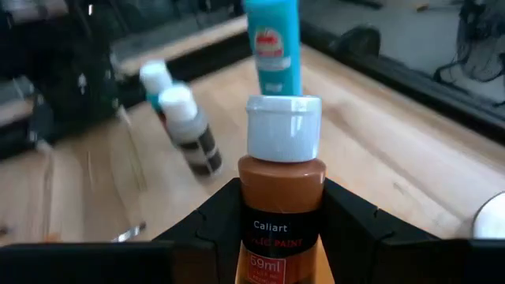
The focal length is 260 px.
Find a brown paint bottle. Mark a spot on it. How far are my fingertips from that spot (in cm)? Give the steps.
Where the fingertips would meet: at (283, 186), depth ~ 10.9 cm
Brown paint bottle: at (281, 170), depth ~ 8.3 cm
Ahead = object depth - fingertip depth = 8.3 - 10.9 = -2.6 cm
Right of the fingertips ~ -0.3 cm
Down from the fingertips ~ -1.0 cm
Distance = sqrt(ahead**2 + right**2 + down**2) = sqrt((-2.6)**2 + (-0.3)**2 + (-1.0)**2) = 2.8 cm
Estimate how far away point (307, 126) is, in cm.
8.5
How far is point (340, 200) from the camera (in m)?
0.080
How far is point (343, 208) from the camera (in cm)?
7.5
